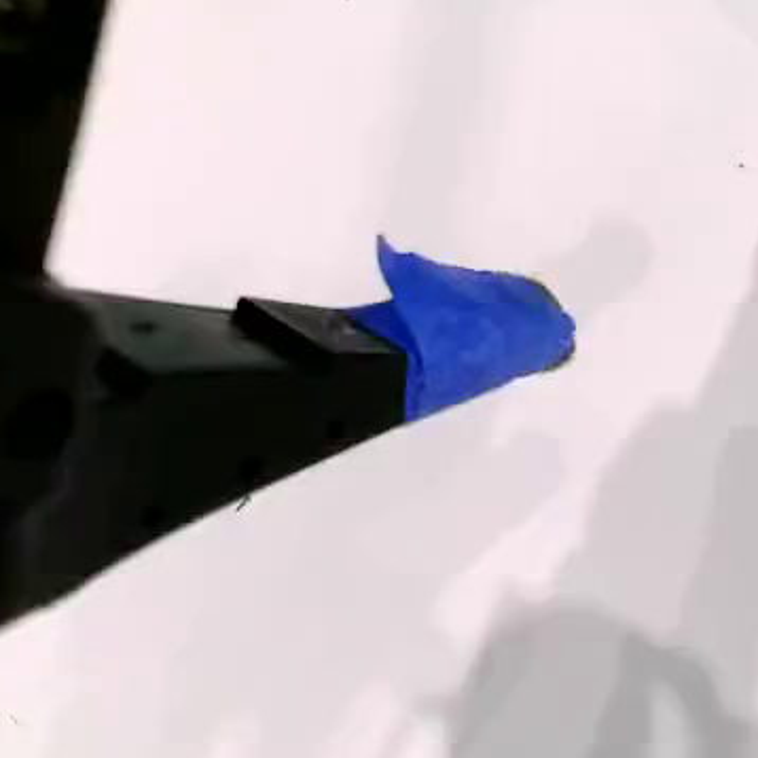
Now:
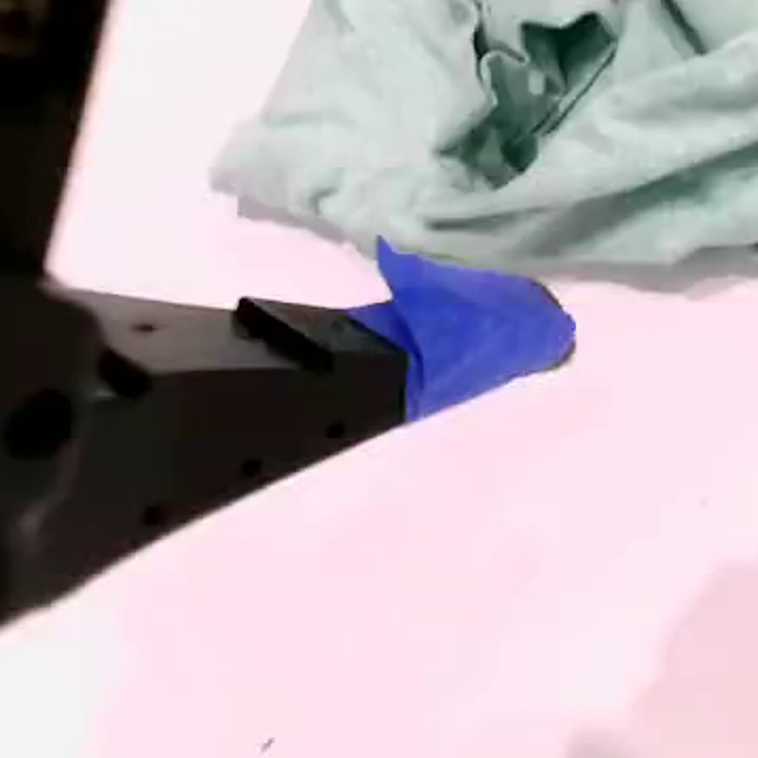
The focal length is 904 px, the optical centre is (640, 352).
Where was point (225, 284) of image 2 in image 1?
[228, 124]
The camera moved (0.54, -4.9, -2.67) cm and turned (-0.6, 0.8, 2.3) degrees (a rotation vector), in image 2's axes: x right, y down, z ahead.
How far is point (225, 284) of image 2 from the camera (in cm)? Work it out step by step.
Same point in image 1: (228, 124)
Lens distortion: too large to triangulate
Depth by eye: about 30.2 cm
